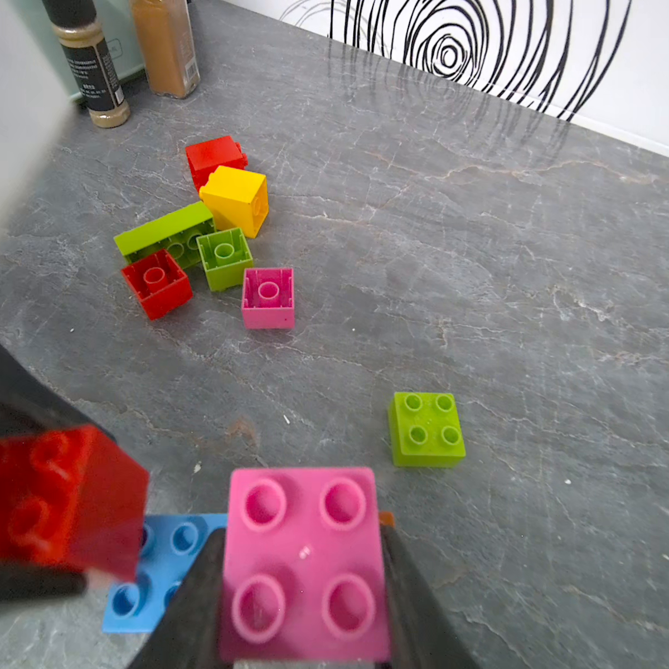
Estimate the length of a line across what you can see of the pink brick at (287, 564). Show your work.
Real size ≈ 3.1 cm
Edge pixels: (223, 565), (382, 564)
Size in pixels = √((382 - 223)² + (565 - 564)²) = 159 px
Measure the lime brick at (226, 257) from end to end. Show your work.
Real size ≈ 3.9 cm
Edge pixels: (219, 231), (234, 285)
Size in pixels = √((234 - 219)² + (285 - 231)²) = 56 px
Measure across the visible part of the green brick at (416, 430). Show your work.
Real size ≈ 3.4 cm
Edge pixels: (390, 430), (460, 430)
Size in pixels = 460 - 390 = 70 px
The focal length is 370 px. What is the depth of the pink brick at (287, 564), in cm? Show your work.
Depth = focal length · real size / size in pixels = 370 · 3.1 / 159 = 7.2 cm
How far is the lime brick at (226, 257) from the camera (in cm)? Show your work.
Depth = focal length · real size / size in pixels = 370 · 3.9 / 56 = 25.8 cm
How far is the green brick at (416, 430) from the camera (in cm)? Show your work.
Depth = focal length · real size / size in pixels = 370 · 3.4 / 70 = 18.0 cm
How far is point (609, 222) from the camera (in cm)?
30.2
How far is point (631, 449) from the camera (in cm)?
20.5
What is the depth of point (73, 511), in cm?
9.3
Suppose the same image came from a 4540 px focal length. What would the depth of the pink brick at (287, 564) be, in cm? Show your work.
Depth = focal length · real size / size in pixels = 4540 · 3.1 / 159 = 88.5 cm
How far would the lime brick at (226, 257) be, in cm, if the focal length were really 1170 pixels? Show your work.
Depth = focal length · real size / size in pixels = 1170 · 3.9 / 56 = 81.5 cm
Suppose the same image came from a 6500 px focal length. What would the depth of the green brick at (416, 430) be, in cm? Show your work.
Depth = focal length · real size / size in pixels = 6500 · 3.4 / 70 = 315.7 cm
